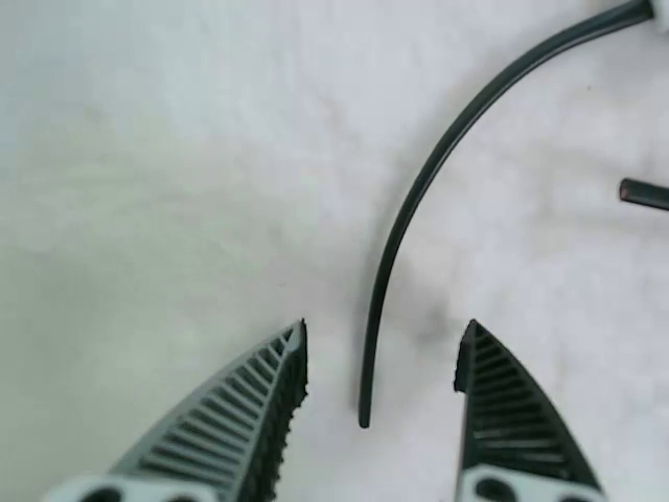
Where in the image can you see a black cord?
(404,221)

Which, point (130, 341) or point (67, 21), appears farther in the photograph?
point (130, 341)

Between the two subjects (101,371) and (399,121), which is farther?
(101,371)

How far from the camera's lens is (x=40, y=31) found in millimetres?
116

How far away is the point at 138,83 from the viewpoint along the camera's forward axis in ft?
0.385

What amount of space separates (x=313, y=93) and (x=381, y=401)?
0.282 ft

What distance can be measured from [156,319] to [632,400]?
0.441 ft

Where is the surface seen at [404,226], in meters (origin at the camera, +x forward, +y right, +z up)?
(0.119, 0.018, 0.007)

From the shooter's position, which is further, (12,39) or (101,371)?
(101,371)

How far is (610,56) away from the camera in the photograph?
0.110 m

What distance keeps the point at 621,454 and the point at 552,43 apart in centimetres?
11.3

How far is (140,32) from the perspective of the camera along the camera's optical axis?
114mm

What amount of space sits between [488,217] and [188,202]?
0.078 metres

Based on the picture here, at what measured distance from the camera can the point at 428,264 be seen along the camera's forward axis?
12.5 cm

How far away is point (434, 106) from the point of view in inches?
4.51

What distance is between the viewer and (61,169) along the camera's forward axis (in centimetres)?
12.4

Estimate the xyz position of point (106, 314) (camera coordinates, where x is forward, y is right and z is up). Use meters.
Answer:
(0.134, -0.064, -0.017)

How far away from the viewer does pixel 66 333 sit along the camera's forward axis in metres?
0.136
